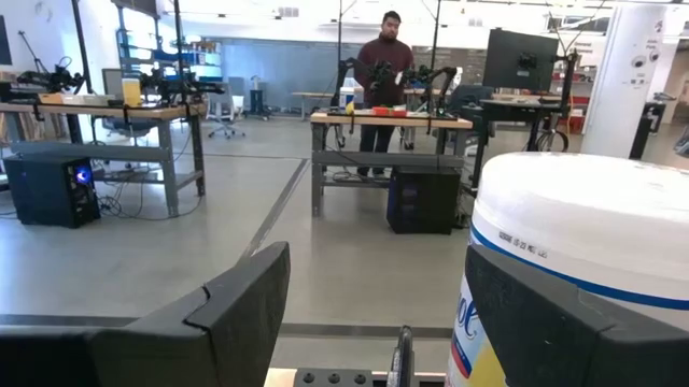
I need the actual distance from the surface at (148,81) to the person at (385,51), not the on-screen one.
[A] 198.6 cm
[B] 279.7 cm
A
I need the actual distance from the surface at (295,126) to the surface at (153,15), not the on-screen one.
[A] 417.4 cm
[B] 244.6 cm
B
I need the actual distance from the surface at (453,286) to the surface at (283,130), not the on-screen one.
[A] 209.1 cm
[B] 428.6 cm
B
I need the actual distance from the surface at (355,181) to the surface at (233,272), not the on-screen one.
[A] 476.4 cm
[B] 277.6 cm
B
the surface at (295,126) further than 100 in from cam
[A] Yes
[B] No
A
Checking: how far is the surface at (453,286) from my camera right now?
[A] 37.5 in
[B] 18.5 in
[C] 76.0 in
C
